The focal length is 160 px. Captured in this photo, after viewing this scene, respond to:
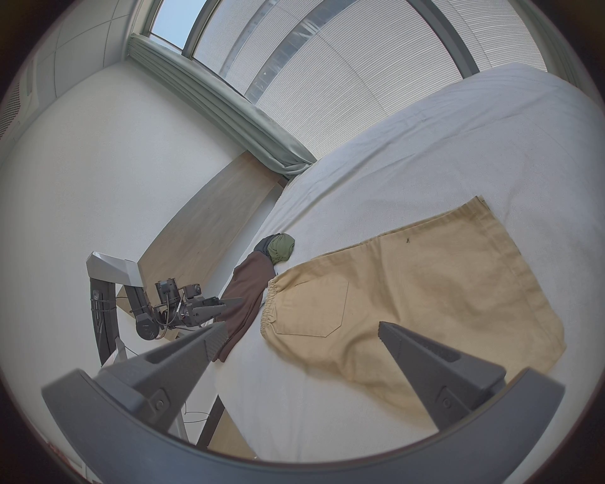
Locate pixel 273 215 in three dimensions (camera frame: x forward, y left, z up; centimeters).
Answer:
(105.5, 19.0, 18.1)

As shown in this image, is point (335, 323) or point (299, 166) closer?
point (335, 323)

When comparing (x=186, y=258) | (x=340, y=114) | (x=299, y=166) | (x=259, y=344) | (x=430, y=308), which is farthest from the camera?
(x=299, y=166)

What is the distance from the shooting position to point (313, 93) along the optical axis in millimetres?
892

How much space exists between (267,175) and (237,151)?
348 millimetres

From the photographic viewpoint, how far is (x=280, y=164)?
49.18 inches

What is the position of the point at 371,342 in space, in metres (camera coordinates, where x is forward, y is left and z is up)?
(0.178, -0.088, -0.127)

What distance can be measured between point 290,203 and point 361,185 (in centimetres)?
51.8

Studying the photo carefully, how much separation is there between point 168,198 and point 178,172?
0.722 ft

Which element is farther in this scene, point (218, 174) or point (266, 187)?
point (266, 187)

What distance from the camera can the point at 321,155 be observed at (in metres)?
1.25

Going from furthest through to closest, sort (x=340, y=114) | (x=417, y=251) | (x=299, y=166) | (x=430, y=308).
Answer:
1. (x=299, y=166)
2. (x=340, y=114)
3. (x=417, y=251)
4. (x=430, y=308)

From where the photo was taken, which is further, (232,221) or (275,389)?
(232,221)

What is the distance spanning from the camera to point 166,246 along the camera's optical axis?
2.505 ft

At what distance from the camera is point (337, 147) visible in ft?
3.46

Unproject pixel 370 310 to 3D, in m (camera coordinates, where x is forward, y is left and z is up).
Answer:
(0.217, -0.099, -0.099)

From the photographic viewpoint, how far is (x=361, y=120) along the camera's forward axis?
94.5 cm

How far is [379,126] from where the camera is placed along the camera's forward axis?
75.4 cm

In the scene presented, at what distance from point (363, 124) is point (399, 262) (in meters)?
1.17

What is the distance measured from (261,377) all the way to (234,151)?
1.49 meters

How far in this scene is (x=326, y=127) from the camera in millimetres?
1061

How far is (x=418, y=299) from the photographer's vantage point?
18.5cm

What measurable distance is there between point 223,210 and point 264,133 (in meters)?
0.69
